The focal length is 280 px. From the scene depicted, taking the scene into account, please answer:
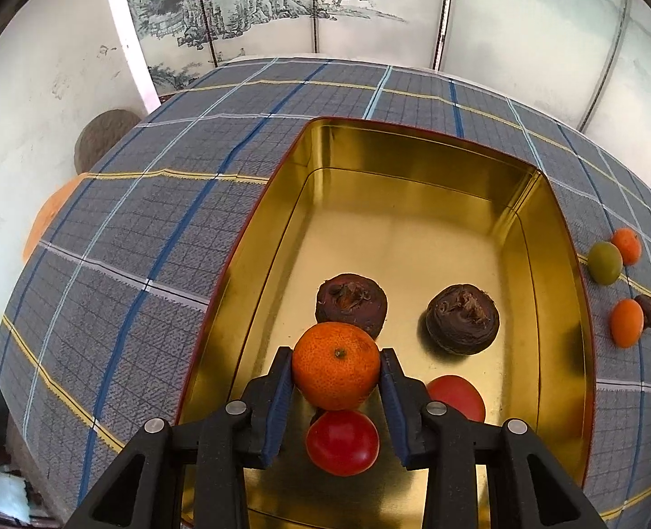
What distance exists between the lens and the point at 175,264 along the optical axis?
0.174 m

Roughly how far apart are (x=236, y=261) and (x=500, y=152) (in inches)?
7.15

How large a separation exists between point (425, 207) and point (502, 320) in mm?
95

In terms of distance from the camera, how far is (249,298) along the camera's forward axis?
14.0cm

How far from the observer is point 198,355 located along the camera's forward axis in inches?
3.63

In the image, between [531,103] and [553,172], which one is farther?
[531,103]

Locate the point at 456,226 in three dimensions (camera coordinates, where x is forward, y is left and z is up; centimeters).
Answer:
(18.1, -9.3, 2.8)

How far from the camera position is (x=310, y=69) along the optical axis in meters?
0.361

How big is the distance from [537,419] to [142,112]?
1.886 metres

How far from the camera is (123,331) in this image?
5.81 inches

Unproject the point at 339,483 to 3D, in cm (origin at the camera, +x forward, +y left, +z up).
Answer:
(10.3, -0.6, -10.5)

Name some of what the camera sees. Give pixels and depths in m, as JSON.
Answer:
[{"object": "mandarin", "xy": [335, 367], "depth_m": 0.098}, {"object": "gold tin", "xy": [554, 230], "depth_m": 0.131}]

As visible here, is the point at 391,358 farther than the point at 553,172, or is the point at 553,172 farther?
the point at 553,172

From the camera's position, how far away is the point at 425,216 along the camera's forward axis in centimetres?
18.6

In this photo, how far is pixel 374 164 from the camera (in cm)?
19.7

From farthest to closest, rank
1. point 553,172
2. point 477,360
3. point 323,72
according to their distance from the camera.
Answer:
1. point 323,72
2. point 553,172
3. point 477,360

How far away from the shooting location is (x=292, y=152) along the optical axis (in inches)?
6.10

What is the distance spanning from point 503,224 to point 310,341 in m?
0.174
